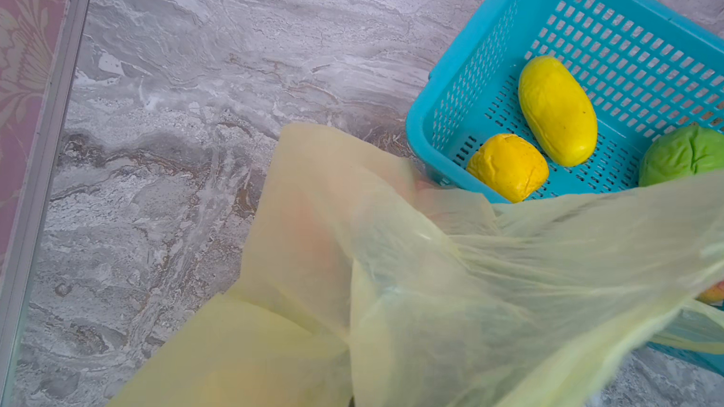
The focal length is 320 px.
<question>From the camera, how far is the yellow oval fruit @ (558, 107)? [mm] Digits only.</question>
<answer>325</answer>
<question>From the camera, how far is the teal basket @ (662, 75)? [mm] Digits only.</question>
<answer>322</answer>
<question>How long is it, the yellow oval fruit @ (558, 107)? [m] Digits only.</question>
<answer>0.118</answer>
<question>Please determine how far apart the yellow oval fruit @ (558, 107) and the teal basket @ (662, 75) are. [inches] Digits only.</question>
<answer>4.3</answer>
